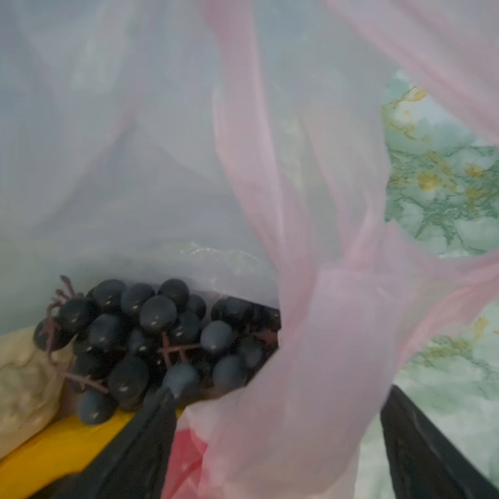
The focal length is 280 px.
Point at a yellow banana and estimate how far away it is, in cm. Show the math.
Position in the image: (58, 449)
Edge pixels: (41, 432), (63, 476)
Size in the image = √((63 − 41)² + (476 − 432)²) = 49 px
Actual size ≈ 2.9 cm
Depth = focal length × actual size ÷ size in the image = 280 × 2.9 ÷ 49 = 16.6 cm
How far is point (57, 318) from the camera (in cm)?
15.6
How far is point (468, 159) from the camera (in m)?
0.21
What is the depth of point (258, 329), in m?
0.17
